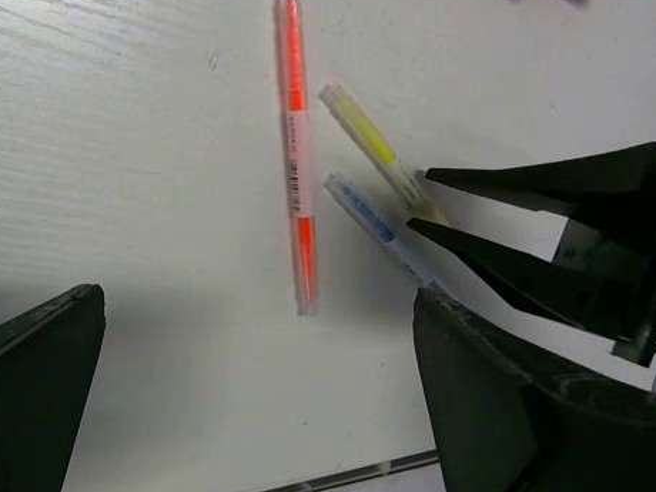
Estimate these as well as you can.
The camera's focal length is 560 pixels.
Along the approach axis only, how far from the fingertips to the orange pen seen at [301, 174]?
102 mm

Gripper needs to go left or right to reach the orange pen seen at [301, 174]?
Right

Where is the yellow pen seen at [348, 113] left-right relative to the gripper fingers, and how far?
39 mm to the right

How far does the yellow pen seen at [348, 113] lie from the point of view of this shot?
265 mm

